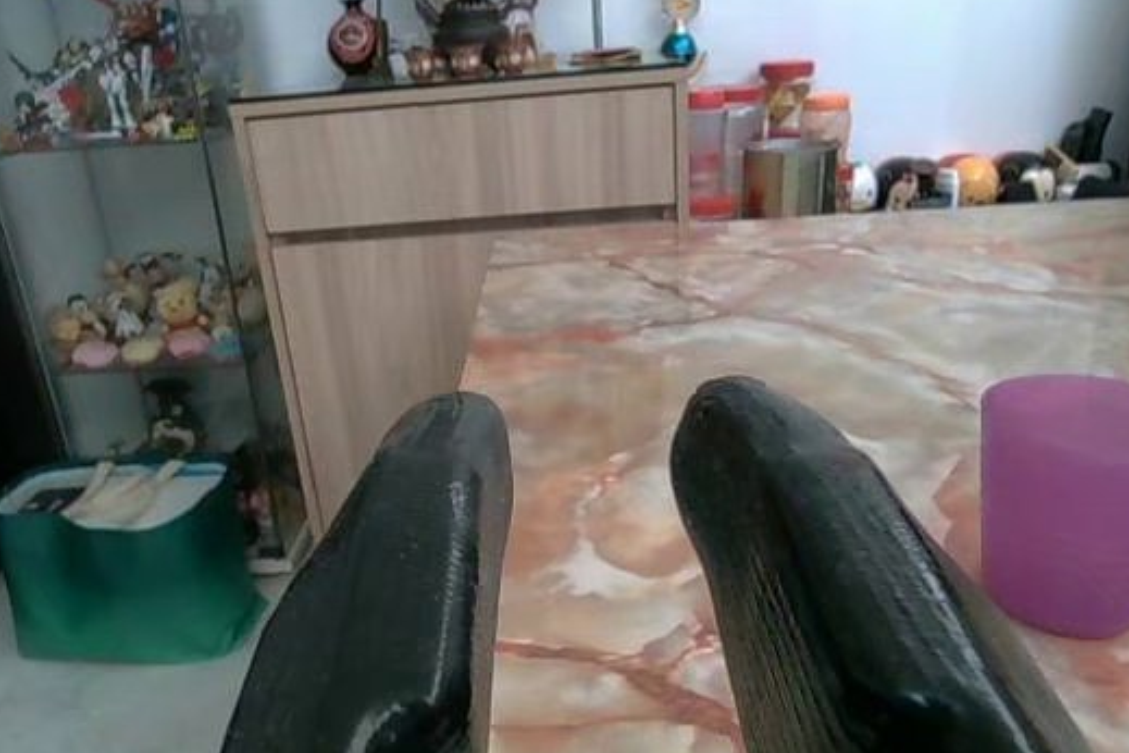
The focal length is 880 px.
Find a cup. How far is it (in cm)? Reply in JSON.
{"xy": [1095, 499], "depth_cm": 29.4}
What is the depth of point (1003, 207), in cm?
99.8
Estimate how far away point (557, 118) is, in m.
1.108
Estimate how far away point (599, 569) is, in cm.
38.5
